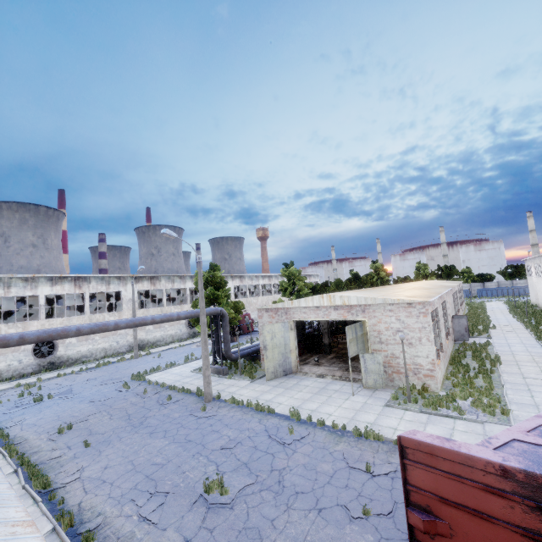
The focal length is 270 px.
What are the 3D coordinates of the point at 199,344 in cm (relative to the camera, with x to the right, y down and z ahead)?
(-972, 995, 3681)

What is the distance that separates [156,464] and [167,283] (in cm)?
3175

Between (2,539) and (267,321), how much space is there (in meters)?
20.2

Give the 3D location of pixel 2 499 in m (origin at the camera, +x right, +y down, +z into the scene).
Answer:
(-2.69, 2.28, 2.71)

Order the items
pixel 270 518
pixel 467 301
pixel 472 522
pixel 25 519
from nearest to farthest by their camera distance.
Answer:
pixel 25 519 → pixel 472 522 → pixel 270 518 → pixel 467 301

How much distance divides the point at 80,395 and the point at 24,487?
1112 centimetres

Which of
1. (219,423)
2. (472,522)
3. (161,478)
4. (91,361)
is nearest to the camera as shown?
(472,522)

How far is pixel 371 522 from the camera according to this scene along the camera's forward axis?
721 cm

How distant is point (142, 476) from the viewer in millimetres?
9922

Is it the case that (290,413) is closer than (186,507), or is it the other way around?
(186,507)

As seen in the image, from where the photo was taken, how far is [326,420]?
12.9 meters

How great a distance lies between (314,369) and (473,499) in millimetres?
16239

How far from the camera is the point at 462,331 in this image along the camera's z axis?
25422mm

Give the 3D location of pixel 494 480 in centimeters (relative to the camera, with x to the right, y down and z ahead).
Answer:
(380, 356, 460)

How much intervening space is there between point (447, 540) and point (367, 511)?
113 inches

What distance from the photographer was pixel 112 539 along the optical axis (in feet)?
24.1

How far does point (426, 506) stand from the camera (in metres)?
5.30

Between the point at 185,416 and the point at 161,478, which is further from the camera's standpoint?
the point at 185,416

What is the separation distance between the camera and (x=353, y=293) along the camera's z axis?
19.8 metres

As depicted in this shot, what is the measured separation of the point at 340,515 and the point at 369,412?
644cm

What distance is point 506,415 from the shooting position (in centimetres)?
1189

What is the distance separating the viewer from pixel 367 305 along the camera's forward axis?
17312 mm

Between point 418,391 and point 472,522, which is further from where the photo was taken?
point 418,391
